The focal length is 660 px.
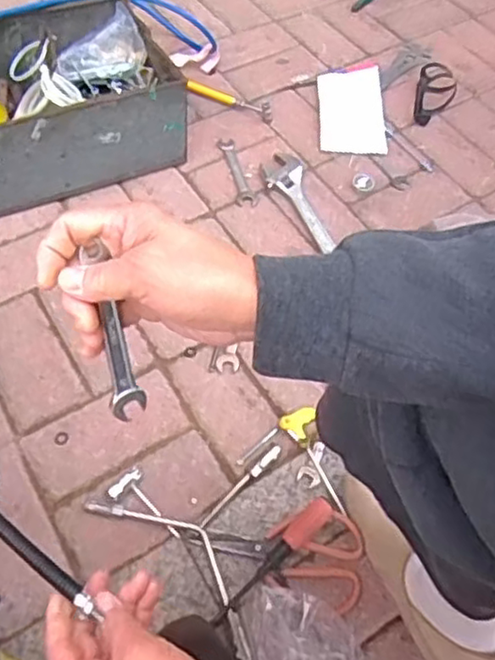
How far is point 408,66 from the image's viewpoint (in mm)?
1252

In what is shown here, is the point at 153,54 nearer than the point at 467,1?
Yes

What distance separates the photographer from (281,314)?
35.2 cm

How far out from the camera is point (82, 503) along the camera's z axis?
0.799 metres

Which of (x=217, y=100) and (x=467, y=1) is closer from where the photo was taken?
(x=217, y=100)

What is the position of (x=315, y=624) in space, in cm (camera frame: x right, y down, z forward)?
(7.1, 30.5, 75.2)

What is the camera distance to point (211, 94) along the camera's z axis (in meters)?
1.161

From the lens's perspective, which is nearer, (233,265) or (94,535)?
(233,265)

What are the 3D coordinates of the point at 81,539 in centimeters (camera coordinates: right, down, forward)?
(-18.6, 23.0, 78.3)

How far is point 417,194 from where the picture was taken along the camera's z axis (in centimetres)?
108.0

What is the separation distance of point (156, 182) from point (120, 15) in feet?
0.926

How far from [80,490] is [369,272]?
0.569 metres

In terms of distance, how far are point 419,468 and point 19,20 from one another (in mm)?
916

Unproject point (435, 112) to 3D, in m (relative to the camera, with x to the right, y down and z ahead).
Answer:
(0.344, -0.399, 1.181)

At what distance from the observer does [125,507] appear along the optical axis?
2.623 ft

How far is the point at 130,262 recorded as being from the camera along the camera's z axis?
34.3 centimetres

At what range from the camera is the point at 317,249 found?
101.9 cm

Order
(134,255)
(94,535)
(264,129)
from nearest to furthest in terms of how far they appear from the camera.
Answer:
(134,255)
(94,535)
(264,129)

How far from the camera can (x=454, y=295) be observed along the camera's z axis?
35.5cm

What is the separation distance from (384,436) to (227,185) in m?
0.685

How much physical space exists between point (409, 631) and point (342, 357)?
499 mm

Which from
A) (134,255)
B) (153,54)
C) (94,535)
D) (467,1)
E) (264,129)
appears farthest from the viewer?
(467,1)

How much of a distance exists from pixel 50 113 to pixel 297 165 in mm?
409
